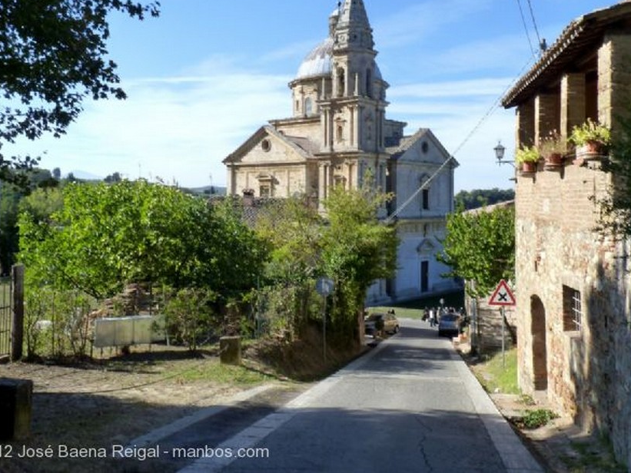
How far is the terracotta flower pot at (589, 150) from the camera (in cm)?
755.1
